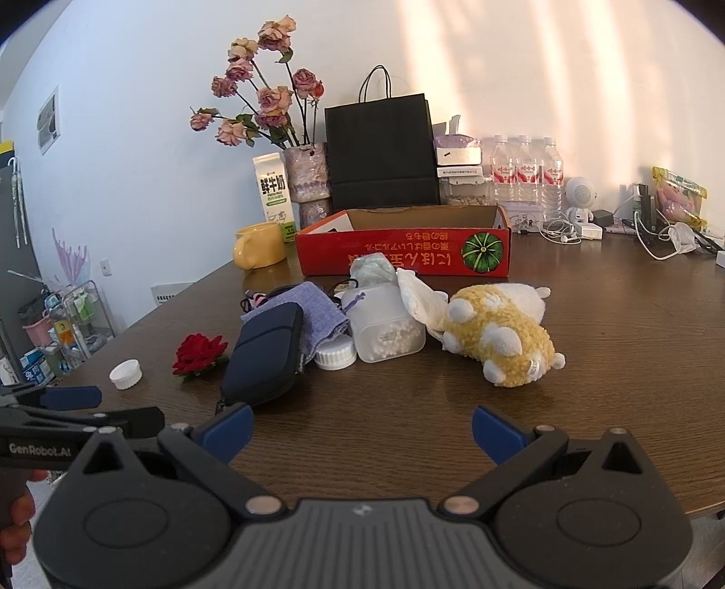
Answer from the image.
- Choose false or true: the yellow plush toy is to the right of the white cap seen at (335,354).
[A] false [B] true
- B
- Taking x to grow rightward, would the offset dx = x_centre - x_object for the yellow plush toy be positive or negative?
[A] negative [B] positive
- A
